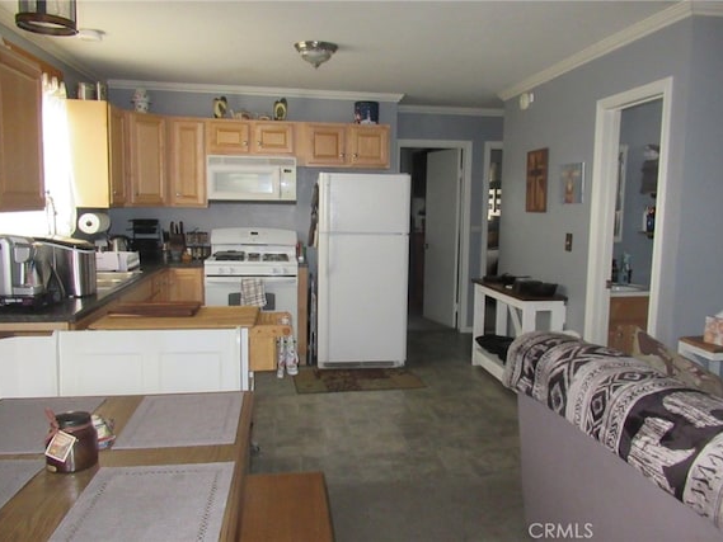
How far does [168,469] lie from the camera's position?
1.27 m

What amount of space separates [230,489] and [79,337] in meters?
0.96

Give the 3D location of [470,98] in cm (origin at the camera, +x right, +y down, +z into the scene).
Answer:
(100, -157, 535)

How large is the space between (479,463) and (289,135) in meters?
3.15

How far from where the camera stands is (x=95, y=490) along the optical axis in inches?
46.5

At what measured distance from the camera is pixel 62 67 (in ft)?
14.0

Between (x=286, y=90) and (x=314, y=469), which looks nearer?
(x=314, y=469)

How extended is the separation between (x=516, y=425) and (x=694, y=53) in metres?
2.22

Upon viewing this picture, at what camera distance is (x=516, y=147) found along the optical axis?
4841mm

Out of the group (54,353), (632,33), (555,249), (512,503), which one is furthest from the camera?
(555,249)

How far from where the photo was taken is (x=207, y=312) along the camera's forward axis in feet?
8.25

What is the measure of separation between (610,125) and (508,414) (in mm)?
1909

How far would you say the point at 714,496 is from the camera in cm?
114

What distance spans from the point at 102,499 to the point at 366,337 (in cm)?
360

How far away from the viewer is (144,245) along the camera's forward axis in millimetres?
5088

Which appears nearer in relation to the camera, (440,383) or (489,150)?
(440,383)

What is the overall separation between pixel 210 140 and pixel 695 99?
358cm

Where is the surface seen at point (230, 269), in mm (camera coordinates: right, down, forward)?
(-1039, -10, 4730)

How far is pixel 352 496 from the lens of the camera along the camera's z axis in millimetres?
2708

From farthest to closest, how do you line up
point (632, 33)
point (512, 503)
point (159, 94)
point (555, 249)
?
point (159, 94), point (555, 249), point (632, 33), point (512, 503)

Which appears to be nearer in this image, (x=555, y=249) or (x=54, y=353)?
(x=54, y=353)

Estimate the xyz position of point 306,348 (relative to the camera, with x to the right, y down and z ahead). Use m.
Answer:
(-0.45, 0.64, 4.88)

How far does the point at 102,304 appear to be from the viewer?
2.94 meters
